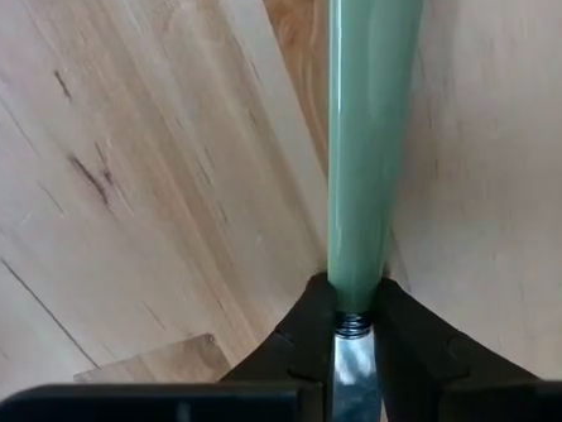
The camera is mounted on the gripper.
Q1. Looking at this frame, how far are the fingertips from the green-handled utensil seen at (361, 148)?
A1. about 4.6 centimetres

